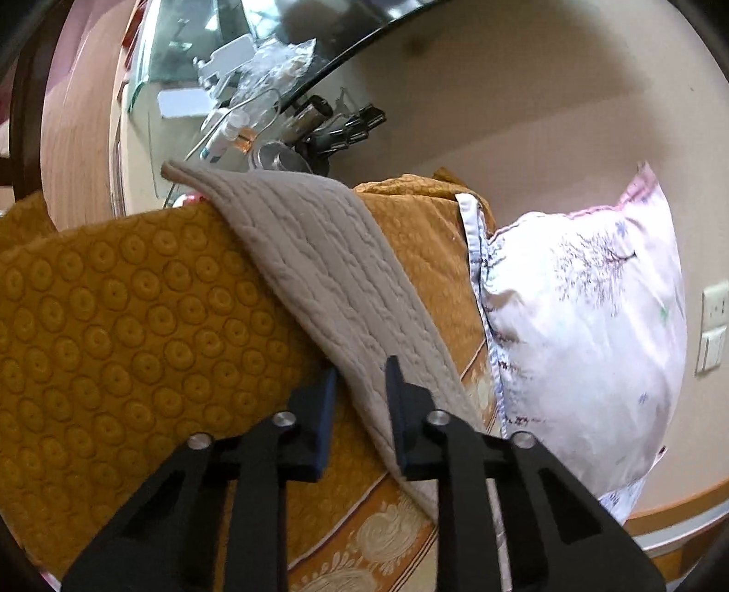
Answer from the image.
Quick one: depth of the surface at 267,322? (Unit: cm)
I'd say 11.4 centimetres.
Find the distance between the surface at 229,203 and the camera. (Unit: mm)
Its depth is about 103 millimetres.
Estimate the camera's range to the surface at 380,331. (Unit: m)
0.157 metres, roughly.
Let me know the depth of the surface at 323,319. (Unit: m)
That's 0.127 metres.
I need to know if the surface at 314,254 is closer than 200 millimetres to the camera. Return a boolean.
true
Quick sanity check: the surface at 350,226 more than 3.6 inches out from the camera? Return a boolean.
true
